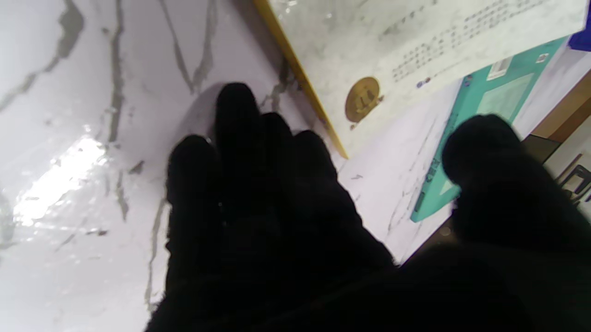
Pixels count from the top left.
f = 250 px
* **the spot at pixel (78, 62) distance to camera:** 70 millimetres
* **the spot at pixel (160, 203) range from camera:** 103 millimetres
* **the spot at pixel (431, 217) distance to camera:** 323 millimetres
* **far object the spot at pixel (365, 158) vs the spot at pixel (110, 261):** the spot at pixel (365, 158)
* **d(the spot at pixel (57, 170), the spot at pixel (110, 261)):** 44 millimetres
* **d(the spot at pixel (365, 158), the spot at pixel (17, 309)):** 185 millimetres
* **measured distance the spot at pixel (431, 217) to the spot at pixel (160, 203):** 327 millimetres
